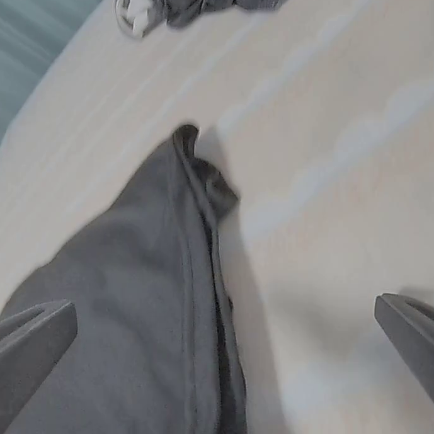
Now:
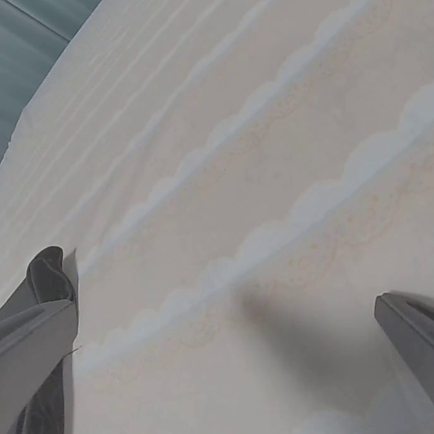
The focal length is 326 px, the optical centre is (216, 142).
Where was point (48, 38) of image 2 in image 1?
[34, 55]
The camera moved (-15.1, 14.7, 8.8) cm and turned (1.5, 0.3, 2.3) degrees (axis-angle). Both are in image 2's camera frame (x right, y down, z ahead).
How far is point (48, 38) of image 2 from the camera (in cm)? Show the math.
In image 1: (34, 55)
Lens distortion: too large to triangulate
Depth ≈ 152.6 cm
